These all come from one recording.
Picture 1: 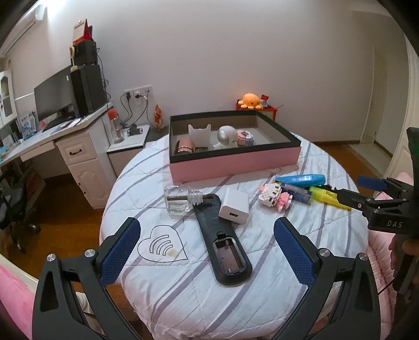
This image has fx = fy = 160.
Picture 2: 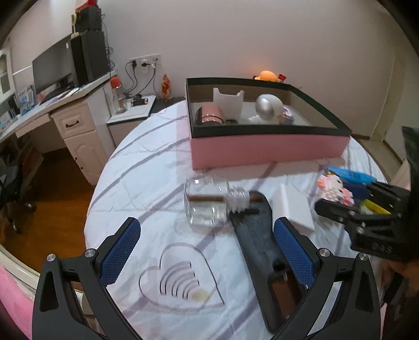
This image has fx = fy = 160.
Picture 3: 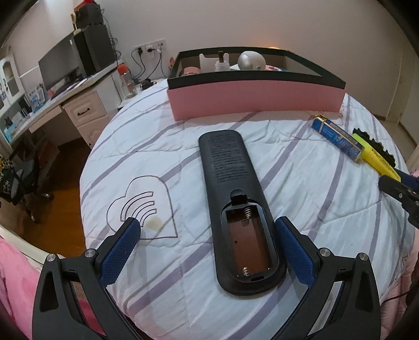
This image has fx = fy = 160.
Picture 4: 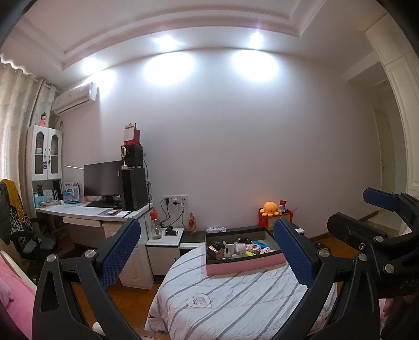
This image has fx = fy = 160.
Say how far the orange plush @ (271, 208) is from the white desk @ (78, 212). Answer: ~184.8 cm.
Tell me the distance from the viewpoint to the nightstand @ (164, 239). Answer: ~133.2 cm.
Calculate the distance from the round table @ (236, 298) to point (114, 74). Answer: ~245.3 cm.
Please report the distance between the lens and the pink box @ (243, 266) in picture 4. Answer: ~45.2 cm.
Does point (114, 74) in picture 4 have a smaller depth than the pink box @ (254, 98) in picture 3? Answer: No.
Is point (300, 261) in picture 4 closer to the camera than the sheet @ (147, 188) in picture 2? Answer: Yes.
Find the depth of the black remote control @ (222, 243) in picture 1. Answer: ~18.9 cm.
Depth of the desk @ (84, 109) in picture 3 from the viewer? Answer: ~73.2 cm.
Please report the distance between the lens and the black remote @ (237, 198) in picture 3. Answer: ~10.9 cm.
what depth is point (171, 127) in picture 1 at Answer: ~43.6 cm.
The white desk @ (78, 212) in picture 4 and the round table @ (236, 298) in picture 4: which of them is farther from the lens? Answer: The white desk.
